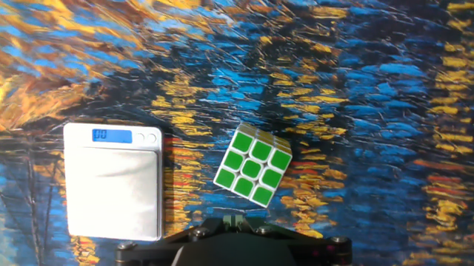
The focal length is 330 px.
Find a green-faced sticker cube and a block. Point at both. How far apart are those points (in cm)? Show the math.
Green-faced sticker cube: at (232, 162), depth ≈ 29.9 cm
Block: at (257, 156), depth ≈ 29.6 cm
Offset across the image ≈ 2.2 cm
Depth offset = 29.9 - 29.6 = 0.3 cm
Total distance = √(offset across the image² + depth offset²) = √(2.2² + 0.3²) = 2.2 cm
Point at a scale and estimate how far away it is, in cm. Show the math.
Location: (112, 152)
Edge pixels: (113, 125), (114, 238)
Size in pixels = √((114 - 113)² + (238 - 125)²) = 113 px
Physical size ≈ 12.5 cm
Depth = focal length · physical size / size in pixels = 330 · 12.5 / 113 = 36.5 cm
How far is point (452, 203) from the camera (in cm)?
33.9
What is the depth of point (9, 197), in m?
0.39
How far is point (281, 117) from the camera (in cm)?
34.1
